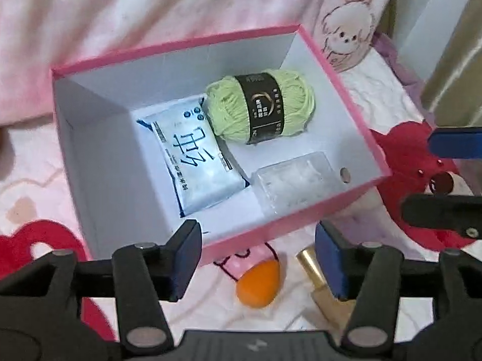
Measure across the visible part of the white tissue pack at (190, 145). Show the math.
Real size: about 12.5 cm
Endpoints: (173, 105), (217, 204)
Size in pixels = sqrt((217 - 173)^2 + (204 - 105)^2) = 108 px
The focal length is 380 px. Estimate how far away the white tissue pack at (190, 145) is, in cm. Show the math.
Distance = focal length * real size / size in pixels = 380 * 12.5 / 108 = 44.0 cm
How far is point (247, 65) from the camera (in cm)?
44.6
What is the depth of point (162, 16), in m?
0.384
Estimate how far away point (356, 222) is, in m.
0.431
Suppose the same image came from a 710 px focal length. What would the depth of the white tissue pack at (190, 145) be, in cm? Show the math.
Distance = focal length * real size / size in pixels = 710 * 12.5 / 108 = 82.2 cm
